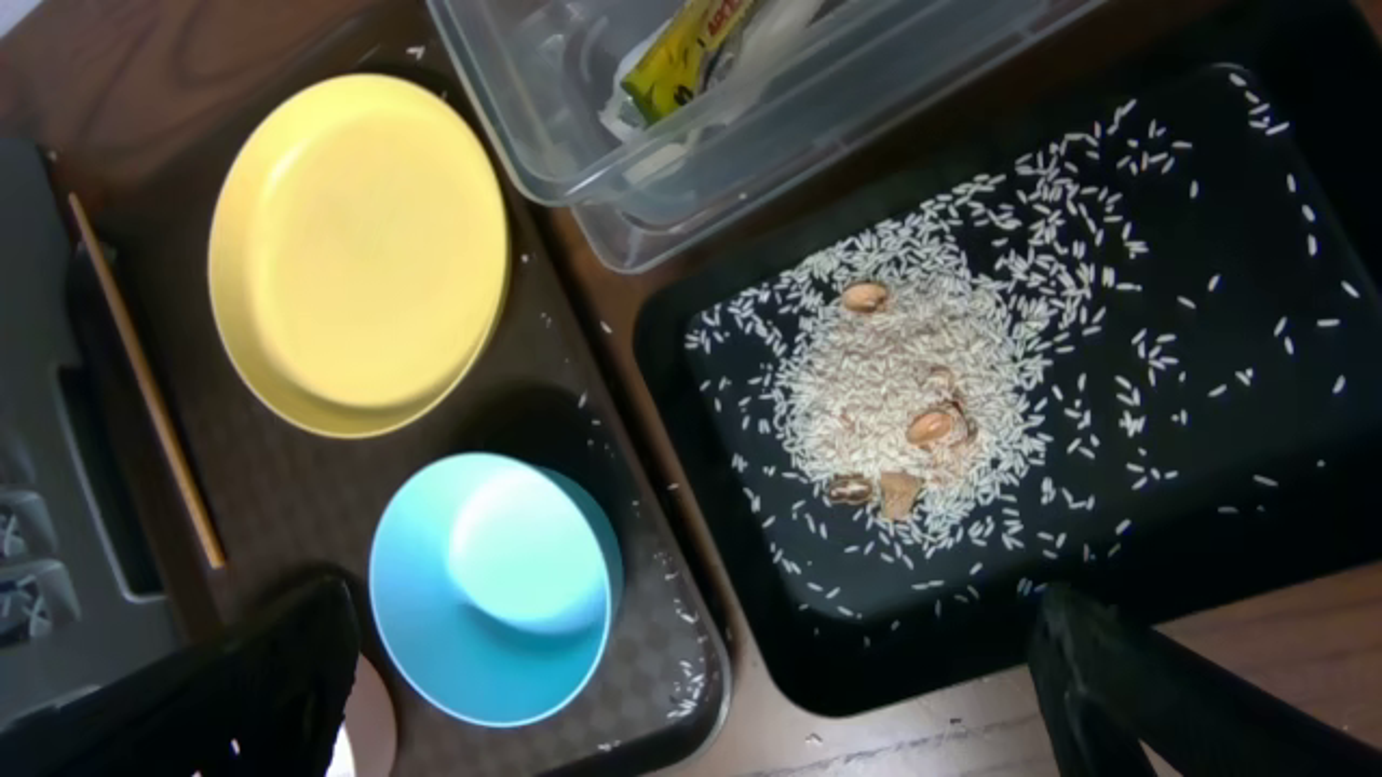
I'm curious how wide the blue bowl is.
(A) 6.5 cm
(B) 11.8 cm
(B)
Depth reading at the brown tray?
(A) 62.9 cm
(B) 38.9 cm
(B)
